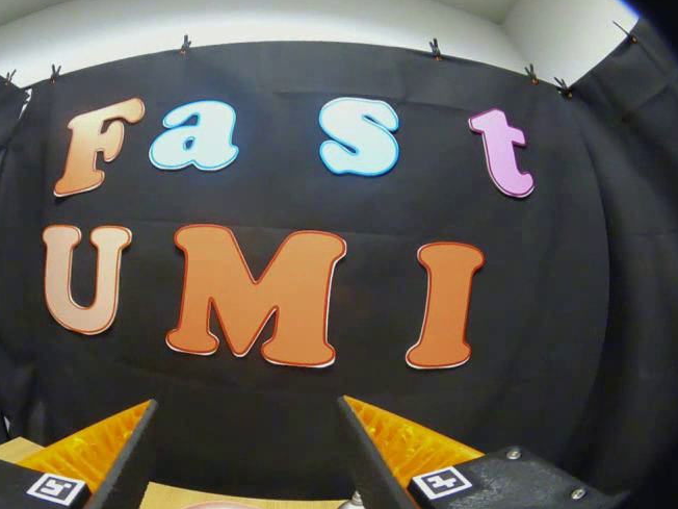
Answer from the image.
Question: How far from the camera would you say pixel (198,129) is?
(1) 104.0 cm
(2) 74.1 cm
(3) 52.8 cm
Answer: (2)

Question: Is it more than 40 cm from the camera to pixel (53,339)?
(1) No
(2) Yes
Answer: (2)

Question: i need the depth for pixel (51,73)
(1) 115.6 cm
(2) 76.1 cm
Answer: (2)

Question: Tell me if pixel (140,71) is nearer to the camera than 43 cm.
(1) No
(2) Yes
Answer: (1)

